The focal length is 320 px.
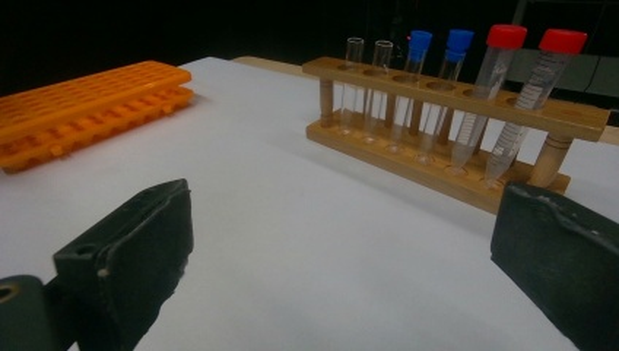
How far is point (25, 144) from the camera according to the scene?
1.128ft

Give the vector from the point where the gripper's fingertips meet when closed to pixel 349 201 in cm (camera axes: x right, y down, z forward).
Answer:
(2.6, 1.6, 16.2)

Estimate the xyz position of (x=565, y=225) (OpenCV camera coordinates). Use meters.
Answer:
(0.056, 0.011, 0.068)

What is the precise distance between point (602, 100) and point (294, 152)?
207.7 cm

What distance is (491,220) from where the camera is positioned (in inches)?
9.70

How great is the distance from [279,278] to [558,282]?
6.60 inches

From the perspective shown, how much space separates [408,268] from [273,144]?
0.682ft

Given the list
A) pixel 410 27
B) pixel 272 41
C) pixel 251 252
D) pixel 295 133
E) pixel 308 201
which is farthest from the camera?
pixel 410 27

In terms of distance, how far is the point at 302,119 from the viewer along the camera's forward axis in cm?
41.1

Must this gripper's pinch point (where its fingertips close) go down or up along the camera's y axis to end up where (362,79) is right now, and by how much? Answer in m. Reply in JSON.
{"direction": "up", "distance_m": 0.090}

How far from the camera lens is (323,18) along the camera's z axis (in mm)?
1526

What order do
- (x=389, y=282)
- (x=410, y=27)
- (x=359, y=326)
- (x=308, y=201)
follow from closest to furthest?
1. (x=359, y=326)
2. (x=389, y=282)
3. (x=308, y=201)
4. (x=410, y=27)

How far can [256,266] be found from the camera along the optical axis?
223 mm

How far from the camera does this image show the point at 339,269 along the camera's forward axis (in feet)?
0.71

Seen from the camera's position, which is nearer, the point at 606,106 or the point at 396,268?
the point at 396,268

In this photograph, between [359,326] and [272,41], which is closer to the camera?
[359,326]

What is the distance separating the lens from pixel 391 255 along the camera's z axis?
0.735 ft

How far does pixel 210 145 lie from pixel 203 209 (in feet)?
0.38

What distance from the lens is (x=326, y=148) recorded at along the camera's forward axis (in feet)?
1.14

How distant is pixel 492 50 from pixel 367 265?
0.17m

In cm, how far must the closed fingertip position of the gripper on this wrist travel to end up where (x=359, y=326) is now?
10.9

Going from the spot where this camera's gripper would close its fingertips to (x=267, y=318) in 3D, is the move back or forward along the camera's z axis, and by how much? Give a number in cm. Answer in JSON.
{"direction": "forward", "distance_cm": 7.8}

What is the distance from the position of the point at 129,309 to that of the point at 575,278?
9.3cm

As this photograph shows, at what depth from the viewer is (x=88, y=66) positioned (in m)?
0.95

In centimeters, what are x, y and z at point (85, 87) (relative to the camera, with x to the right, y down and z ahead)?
(-29.5, -11.6, 41.5)

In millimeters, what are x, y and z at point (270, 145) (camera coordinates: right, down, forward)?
(-43, -33, 361)
